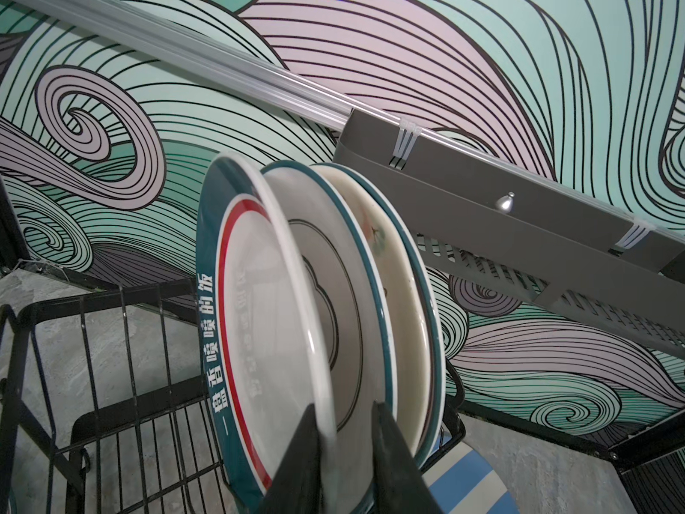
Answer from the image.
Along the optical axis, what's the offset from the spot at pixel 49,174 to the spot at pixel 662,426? 0.109 meters
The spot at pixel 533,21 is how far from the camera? 0.261 meters
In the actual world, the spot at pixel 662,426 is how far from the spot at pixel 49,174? 1.106 meters
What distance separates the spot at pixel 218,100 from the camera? 0.339 meters
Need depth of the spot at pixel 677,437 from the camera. 0.515 meters
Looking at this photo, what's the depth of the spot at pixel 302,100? 0.302 meters
